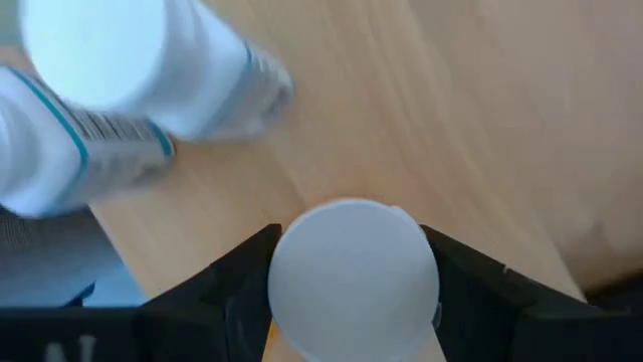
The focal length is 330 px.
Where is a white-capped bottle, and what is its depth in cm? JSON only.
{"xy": [142, 56], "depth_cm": 7.4}
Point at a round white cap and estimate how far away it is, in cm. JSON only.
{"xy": [94, 39], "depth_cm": 7.5}
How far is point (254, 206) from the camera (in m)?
0.164
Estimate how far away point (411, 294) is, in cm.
8.4
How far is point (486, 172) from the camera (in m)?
0.143
